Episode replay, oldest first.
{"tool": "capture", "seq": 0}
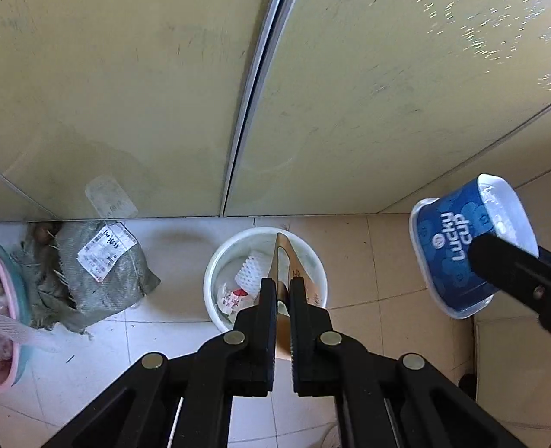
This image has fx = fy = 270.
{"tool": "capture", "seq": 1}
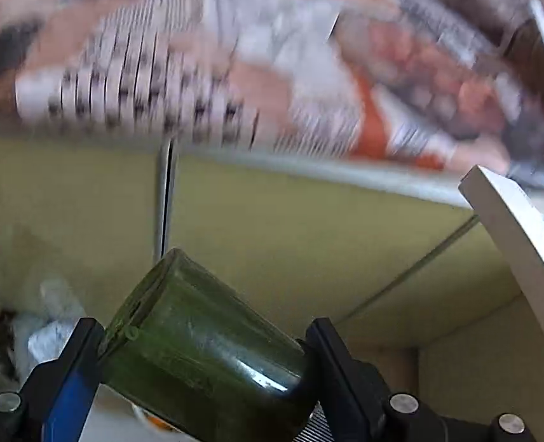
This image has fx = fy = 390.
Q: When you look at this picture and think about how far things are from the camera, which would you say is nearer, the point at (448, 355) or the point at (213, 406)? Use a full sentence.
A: Comparing the point at (448, 355) and the point at (213, 406), the smaller distance from the camera belongs to the point at (213, 406).
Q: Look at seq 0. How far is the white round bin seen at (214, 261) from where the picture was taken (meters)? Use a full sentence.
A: Along the camera's viewing axis, the white round bin seen at (214, 261) is 0.347 m out.
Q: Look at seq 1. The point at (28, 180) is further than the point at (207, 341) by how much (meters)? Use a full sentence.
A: Taking the point at (207, 341) as the reference, the point at (28, 180) is farther away by 0.216 m.
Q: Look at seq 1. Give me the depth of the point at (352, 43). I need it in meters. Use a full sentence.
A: The photo places the point at (352, 43) at a depth of 0.295 m.
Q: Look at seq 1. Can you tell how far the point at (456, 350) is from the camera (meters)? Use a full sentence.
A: Relative to the camera, the point at (456, 350) sits at a depth of 0.776 m.
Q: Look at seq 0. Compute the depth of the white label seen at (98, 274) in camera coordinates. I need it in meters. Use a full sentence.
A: Looking through the camera, the white label seen at (98, 274) is about 0.369 m away.
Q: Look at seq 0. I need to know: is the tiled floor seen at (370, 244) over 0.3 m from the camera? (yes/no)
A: Yes.
